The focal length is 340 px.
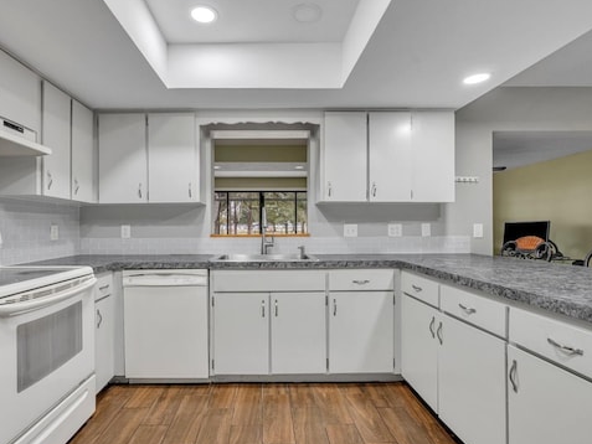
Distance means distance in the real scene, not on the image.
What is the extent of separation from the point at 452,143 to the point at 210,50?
200 centimetres

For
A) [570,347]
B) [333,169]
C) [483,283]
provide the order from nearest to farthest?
[570,347] < [483,283] < [333,169]

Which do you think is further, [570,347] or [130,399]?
[130,399]

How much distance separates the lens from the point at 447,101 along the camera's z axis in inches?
107

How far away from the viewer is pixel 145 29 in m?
1.82

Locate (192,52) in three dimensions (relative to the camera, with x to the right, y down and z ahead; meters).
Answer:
(-0.71, -1.15, 2.25)

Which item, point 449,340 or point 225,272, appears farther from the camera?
point 225,272

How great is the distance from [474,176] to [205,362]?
8.90ft

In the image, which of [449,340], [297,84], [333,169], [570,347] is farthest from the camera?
[333,169]

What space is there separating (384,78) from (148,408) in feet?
8.41

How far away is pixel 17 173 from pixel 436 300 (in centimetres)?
254

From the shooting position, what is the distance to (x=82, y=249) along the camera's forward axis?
2.77m

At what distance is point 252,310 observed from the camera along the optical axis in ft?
7.78

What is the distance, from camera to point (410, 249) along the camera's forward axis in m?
3.11

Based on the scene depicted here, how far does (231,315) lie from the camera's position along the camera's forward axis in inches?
92.9

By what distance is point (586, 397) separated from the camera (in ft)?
3.62

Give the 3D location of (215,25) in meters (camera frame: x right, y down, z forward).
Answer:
(-0.50, -1.20, 2.05)

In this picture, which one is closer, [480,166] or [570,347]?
[570,347]

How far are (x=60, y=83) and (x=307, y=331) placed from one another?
236 cm

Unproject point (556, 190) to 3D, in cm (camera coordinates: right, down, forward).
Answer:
(463, -56, 671)

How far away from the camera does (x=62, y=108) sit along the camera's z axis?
2.15 meters

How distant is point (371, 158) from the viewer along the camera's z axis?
2.82 metres

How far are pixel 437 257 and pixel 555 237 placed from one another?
529 cm
